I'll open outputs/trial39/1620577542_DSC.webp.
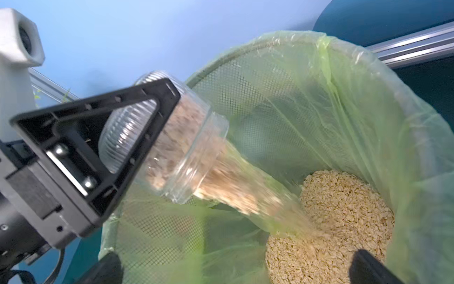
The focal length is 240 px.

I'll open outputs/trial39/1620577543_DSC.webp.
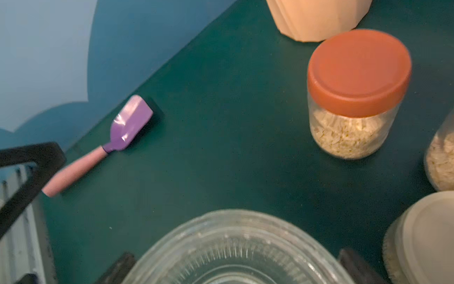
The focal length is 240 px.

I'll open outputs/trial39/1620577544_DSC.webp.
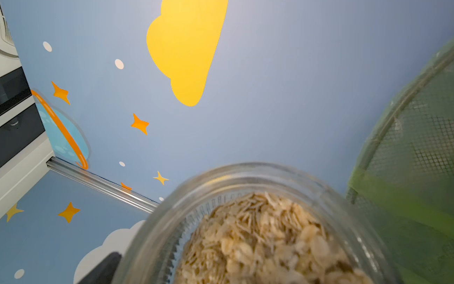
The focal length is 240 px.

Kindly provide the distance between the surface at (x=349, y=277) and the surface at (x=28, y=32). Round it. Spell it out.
Seventy centimetres
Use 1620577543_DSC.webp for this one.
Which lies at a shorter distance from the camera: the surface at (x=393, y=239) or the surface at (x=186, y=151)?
The surface at (x=393, y=239)
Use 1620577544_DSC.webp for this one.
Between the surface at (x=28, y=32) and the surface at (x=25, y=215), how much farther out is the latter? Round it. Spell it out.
Twenty-one centimetres
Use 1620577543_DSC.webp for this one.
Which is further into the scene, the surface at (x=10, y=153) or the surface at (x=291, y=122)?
The surface at (x=291, y=122)
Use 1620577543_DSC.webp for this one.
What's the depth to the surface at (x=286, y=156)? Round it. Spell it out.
Thirty-one centimetres
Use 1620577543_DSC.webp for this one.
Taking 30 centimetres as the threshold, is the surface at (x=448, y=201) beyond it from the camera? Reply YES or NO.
NO
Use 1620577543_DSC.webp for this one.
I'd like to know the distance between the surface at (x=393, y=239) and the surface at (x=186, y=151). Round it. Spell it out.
Twenty-seven centimetres
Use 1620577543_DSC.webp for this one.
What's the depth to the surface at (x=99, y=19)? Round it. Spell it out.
Forty-one centimetres
